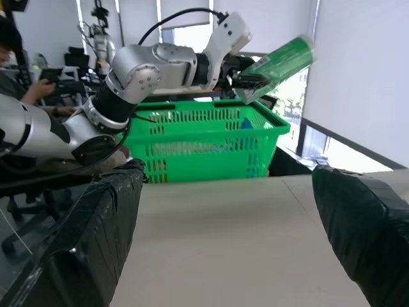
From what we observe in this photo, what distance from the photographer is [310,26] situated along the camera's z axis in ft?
3.626

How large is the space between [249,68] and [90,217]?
404mm

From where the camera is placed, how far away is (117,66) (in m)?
0.331

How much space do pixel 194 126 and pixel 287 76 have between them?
0.429 meters

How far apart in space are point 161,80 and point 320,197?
29.6cm

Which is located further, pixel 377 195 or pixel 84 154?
pixel 84 154

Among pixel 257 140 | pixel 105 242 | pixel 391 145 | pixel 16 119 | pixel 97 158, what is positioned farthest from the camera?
pixel 391 145

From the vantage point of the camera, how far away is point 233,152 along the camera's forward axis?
0.609m

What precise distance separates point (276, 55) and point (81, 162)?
0.351 meters

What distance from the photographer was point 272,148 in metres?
0.616

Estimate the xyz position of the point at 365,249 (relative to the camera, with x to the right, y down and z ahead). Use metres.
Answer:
(0.045, 0.026, 0.069)

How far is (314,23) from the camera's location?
1061 mm

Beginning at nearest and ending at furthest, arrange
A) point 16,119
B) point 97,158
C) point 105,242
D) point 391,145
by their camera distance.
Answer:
point 105,242 < point 16,119 < point 97,158 < point 391,145

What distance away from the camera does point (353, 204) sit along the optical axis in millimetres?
74

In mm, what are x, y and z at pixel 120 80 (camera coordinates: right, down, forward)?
(-109, -99, 337)

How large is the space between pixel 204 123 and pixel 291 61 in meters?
0.432

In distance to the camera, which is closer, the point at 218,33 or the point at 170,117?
the point at 218,33

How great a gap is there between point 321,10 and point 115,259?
1.266m

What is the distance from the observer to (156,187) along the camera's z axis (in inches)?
23.04

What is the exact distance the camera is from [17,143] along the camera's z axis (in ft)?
0.973

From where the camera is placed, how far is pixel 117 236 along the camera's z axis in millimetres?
71

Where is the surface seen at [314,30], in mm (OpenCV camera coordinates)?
(481, -532, 1075)

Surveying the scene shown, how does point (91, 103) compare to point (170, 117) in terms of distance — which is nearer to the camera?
point (91, 103)
